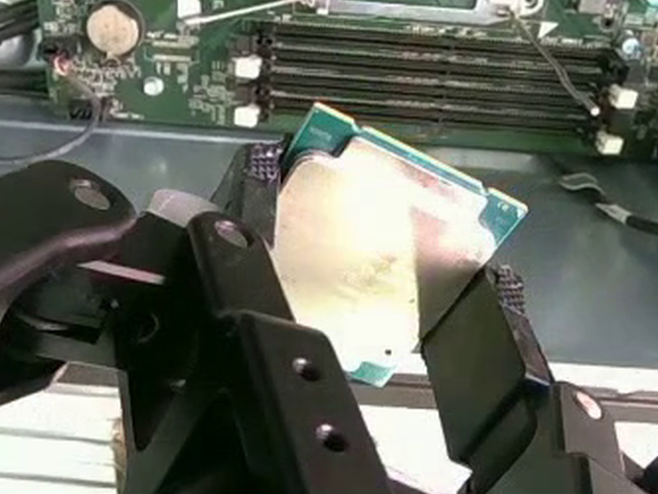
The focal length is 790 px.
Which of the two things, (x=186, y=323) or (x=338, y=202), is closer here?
(x=186, y=323)

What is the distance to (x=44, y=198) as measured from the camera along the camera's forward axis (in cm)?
10.1

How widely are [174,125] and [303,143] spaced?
0.199 metres

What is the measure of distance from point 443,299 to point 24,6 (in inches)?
9.61

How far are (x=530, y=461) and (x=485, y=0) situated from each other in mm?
230

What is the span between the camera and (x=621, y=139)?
320 millimetres

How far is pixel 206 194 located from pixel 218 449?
0.698 ft

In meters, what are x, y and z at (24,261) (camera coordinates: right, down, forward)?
(-0.035, 0.002, 0.090)

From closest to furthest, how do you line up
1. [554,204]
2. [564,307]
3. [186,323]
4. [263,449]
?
[263,449] → [186,323] → [564,307] → [554,204]

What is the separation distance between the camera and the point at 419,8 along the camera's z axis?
30.5 centimetres

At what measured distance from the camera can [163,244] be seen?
117 mm

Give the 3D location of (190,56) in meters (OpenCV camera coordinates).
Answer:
(-0.056, -0.077, 0.317)

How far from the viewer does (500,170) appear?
0.333 meters

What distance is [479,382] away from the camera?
14.2 centimetres

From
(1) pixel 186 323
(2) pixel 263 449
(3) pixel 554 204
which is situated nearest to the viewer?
(2) pixel 263 449

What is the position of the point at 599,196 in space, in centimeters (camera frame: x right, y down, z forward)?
(10.8, -2.0, 31.7)

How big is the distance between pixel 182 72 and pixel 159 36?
17 millimetres

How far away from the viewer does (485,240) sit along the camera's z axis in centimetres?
15.1

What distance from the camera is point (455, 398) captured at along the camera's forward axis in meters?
0.149

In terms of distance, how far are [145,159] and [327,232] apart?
0.609 ft

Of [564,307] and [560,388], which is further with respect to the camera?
[564,307]

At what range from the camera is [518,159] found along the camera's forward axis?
1.109 feet

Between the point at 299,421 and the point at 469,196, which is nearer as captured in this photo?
the point at 299,421
